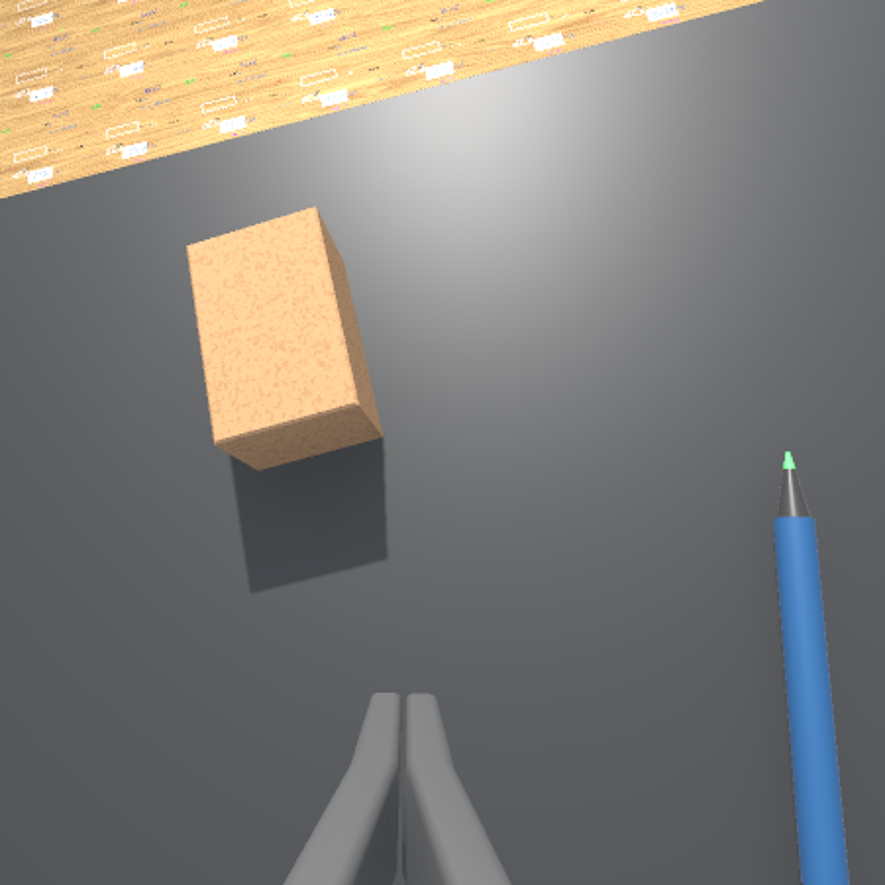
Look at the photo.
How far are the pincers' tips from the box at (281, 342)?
116 millimeters
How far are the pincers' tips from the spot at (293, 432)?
100 millimeters
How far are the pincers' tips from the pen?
114 millimeters
